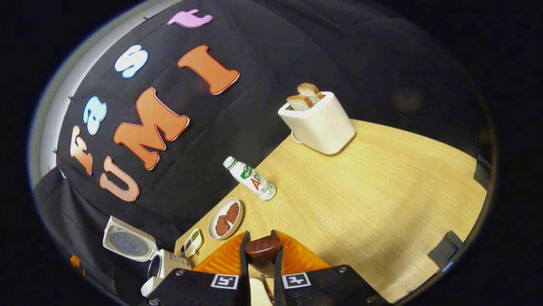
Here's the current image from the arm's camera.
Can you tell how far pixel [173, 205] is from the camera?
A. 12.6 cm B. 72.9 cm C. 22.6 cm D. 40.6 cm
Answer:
B.
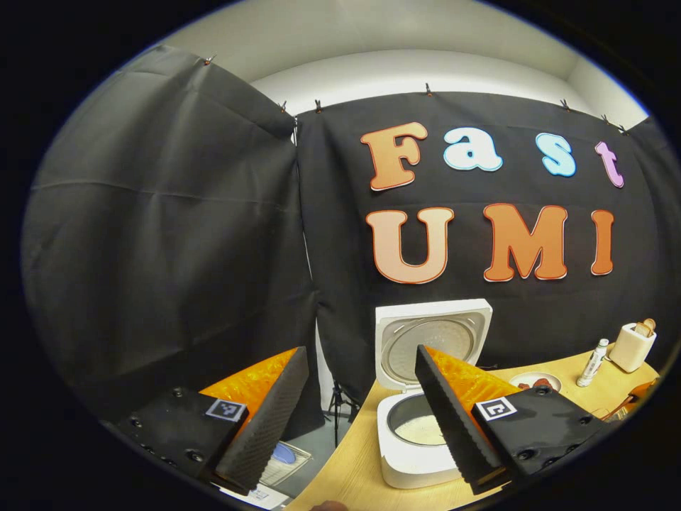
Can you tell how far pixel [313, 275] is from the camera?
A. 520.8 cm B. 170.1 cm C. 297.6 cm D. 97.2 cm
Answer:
D.
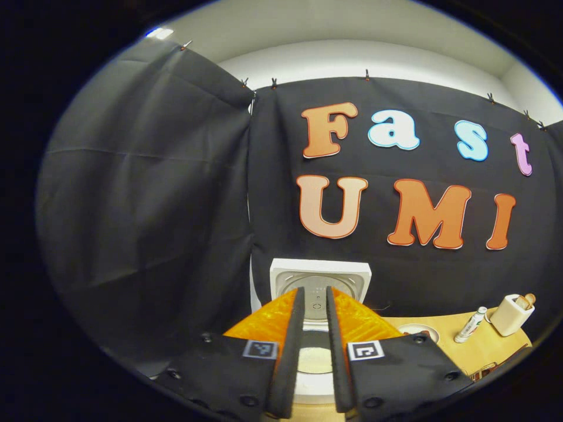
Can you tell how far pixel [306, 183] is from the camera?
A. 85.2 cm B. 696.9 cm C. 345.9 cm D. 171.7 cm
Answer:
A.
